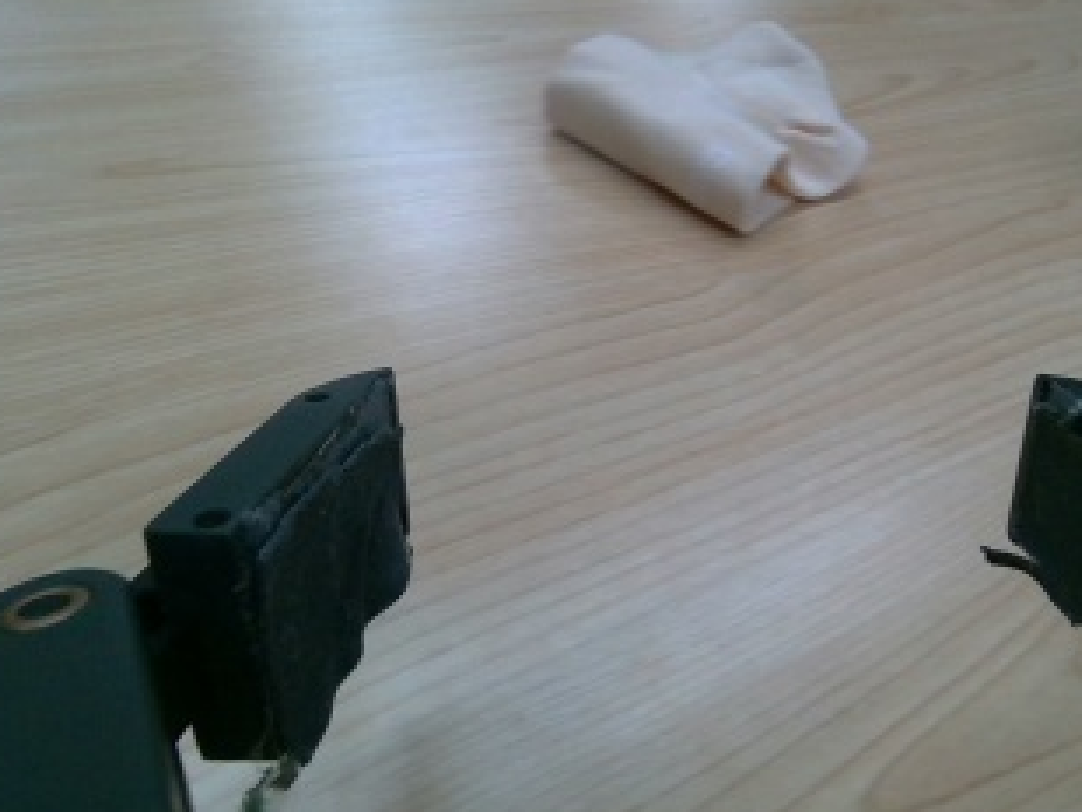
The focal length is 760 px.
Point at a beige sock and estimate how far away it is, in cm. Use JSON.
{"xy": [712, 117], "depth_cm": 23.2}
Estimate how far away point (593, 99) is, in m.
0.238
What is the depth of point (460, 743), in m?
0.130
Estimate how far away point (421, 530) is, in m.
0.155
